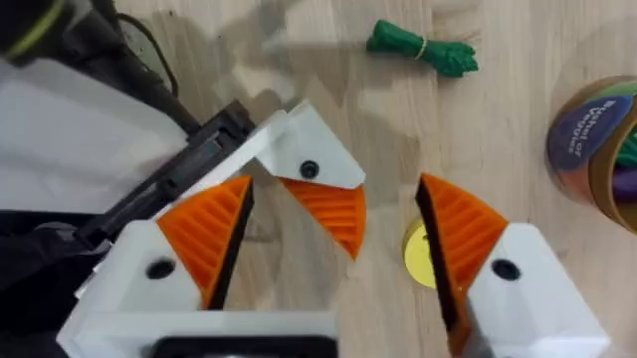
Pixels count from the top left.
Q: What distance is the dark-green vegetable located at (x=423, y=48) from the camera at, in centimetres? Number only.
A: 32.6
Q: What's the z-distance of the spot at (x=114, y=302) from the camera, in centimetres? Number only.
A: 10.3
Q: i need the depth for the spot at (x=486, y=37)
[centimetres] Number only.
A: 35.0
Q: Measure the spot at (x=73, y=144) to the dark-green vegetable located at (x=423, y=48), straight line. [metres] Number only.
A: 0.285
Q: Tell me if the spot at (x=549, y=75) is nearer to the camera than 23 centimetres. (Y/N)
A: N
